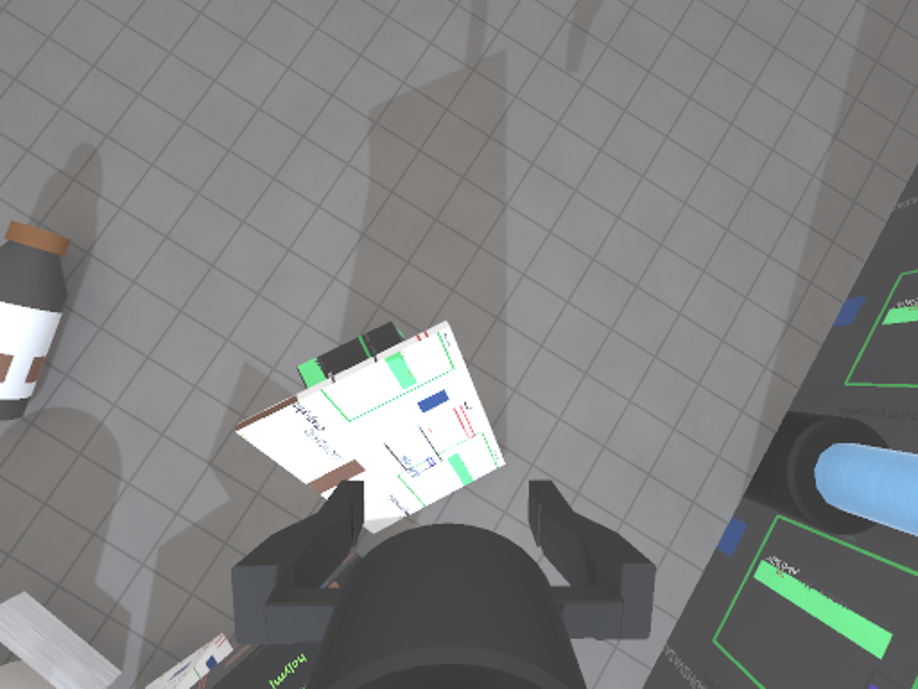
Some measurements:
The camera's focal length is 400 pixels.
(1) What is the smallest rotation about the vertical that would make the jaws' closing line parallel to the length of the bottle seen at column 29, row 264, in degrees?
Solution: 75°
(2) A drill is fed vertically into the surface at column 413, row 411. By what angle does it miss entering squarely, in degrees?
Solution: 48°
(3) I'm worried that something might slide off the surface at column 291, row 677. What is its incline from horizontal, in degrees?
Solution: 29°
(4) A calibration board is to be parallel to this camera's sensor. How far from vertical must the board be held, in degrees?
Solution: 85°
